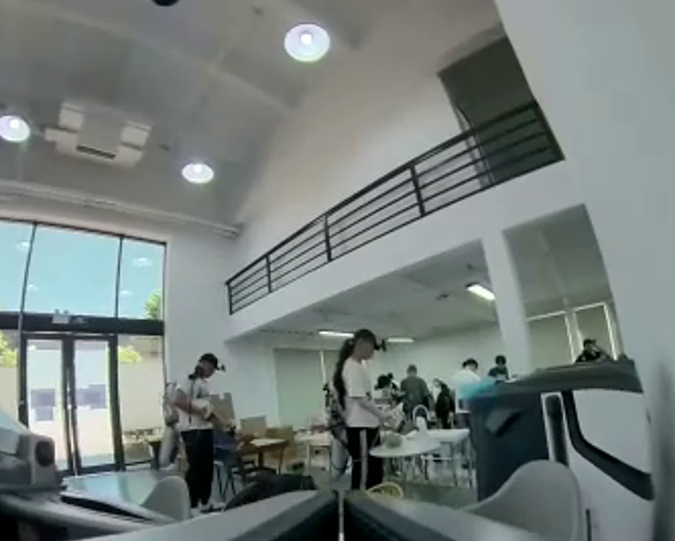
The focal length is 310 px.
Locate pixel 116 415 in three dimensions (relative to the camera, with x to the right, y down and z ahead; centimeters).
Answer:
(-381.4, 227.4, 415.1)

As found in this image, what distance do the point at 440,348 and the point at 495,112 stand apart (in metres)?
3.905

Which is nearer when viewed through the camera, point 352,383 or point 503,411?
point 503,411

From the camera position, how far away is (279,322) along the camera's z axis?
5.255 meters

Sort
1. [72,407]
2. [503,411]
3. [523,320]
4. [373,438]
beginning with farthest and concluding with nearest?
[72,407] → [523,320] → [373,438] → [503,411]

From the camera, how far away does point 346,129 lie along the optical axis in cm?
468.4

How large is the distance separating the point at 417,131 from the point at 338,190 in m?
1.409

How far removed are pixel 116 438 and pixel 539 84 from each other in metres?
7.058

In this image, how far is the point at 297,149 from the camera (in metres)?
5.387

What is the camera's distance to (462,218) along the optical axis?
3043 millimetres

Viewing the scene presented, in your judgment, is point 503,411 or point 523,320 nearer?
point 503,411

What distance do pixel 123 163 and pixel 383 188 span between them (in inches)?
172.20

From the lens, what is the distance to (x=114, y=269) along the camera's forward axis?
5092mm

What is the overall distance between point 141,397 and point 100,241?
3.018m

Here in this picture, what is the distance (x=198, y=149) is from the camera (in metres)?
5.664

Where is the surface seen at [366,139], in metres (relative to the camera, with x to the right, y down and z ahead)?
(0.416, -1.923, 4.463)

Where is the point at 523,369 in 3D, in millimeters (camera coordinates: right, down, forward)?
(1598, 781, 2257)

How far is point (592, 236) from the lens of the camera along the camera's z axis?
290.2cm

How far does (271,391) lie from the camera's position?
20.166 ft

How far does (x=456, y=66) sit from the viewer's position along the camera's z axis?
12.467 feet

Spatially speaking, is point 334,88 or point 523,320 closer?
point 523,320

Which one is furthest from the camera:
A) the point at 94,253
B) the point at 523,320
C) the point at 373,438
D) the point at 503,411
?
the point at 94,253

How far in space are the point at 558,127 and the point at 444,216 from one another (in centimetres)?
139.3
